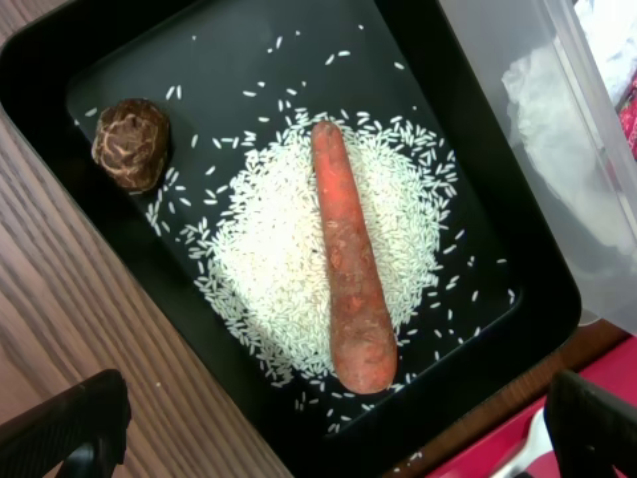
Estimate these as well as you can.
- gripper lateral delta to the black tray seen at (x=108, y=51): Left by 4.4 in
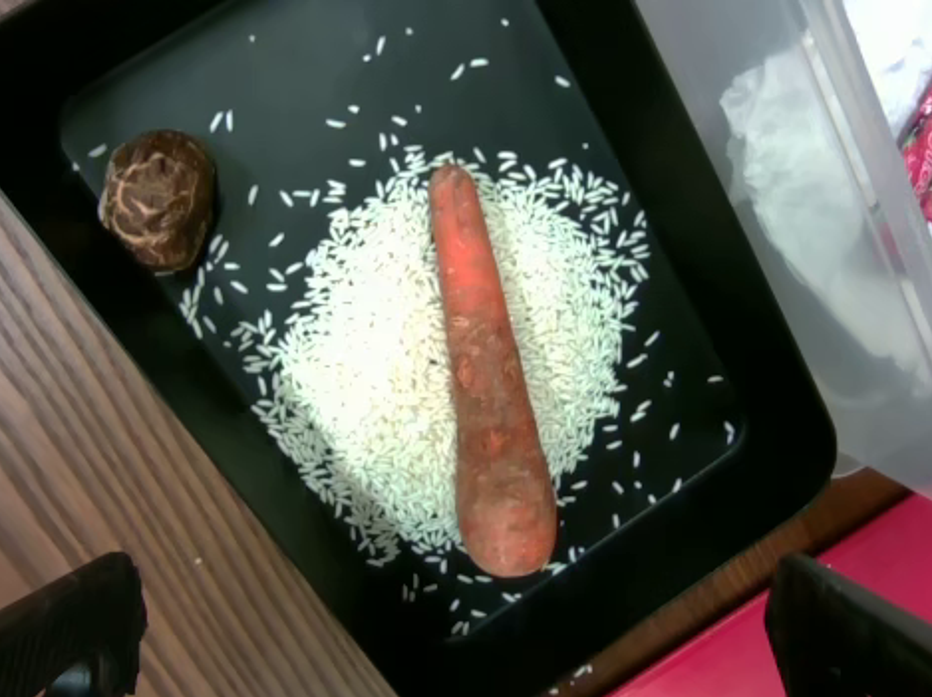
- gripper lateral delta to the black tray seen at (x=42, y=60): Left by 4.7 in
